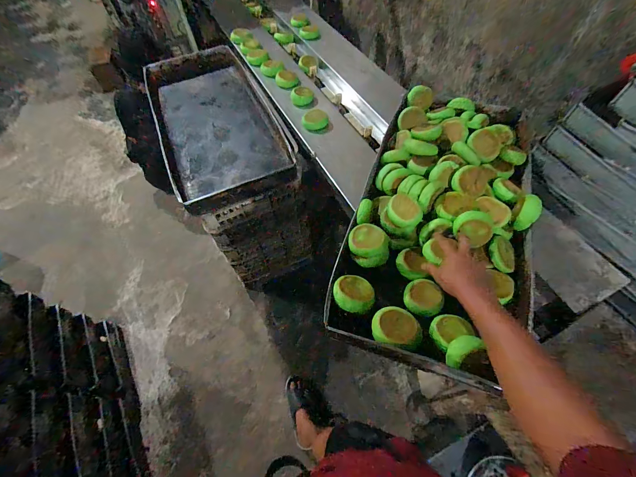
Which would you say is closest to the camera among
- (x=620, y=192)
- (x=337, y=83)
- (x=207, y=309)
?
(x=620, y=192)

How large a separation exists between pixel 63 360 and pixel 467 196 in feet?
4.867

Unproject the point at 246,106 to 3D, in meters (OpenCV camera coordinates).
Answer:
(-0.275, -0.506, 1.133)

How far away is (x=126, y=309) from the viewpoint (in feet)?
5.285

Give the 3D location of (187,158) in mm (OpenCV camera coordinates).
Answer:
(-439, -269, 991)

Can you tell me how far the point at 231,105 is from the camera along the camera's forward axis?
115.0 cm

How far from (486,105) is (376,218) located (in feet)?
3.648

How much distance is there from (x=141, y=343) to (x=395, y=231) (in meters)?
1.472

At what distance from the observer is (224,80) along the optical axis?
4.142ft

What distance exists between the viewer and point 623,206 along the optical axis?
662 mm

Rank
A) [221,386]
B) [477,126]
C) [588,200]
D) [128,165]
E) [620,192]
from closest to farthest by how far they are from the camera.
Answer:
1. [620,192]
2. [588,200]
3. [477,126]
4. [221,386]
5. [128,165]

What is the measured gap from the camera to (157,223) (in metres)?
1.894

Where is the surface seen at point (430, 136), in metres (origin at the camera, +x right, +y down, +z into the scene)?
(0.309, -0.280, 0.811)

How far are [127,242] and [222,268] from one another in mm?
690

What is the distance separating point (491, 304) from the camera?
488mm

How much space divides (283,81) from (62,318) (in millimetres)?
1278

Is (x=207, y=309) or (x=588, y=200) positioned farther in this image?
(x=207, y=309)

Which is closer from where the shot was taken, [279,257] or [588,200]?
[588,200]

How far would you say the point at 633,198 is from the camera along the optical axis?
0.643 m

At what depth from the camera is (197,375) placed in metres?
1.422

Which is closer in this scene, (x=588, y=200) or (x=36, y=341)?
(x=588, y=200)

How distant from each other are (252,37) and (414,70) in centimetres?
103.3

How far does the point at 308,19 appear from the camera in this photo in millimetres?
1362
